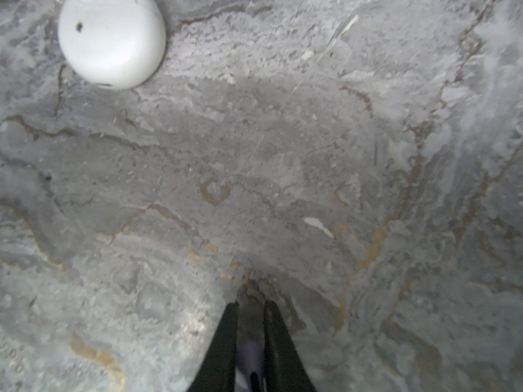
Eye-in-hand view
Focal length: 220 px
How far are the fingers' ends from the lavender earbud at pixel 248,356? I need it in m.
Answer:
0.016 m
